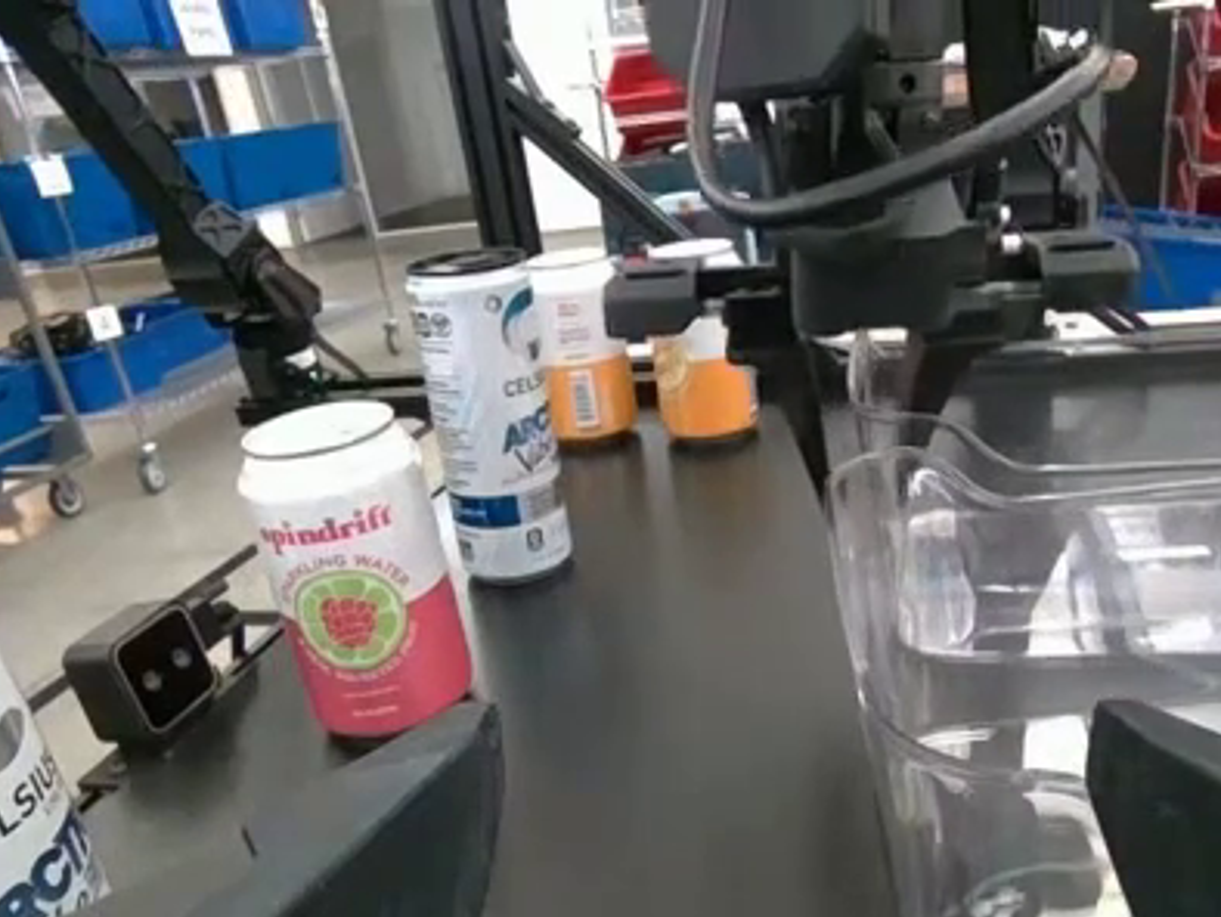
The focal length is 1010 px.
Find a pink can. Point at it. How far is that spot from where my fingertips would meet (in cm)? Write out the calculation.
Where the fingertips would meet: pixel (800, 737), depth ≈ 10.9 cm
Pink can: pixel (333, 478), depth ≈ 34.8 cm
Ahead = object depth - fingertip depth = 34.8 - 10.9 = 23.9 cm
Right of the fingertips ≈ -13.9 cm
Down from the fingertips ≈ -4.9 cm
Total distance = sqrt(ahead^2 + right^2 + down^2) = sqrt(23.9^2 + (-13.9)^2 + (-4.9)^2) = 28.1 cm
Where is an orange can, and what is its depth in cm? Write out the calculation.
Pixel: (587, 367)
Opposite edges: (564, 253), (598, 442)
Apparent size = sqrt((598 - 564)^2 + (442 - 253)^2) = 192 px
Actual size ≈ 12.5 cm
Depth = focal length * actual size / apparent size = 1010 * 12.5 / 192 = 65.8 cm
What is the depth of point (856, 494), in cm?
34.1
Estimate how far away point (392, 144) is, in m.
4.177
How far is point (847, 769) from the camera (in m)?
0.354
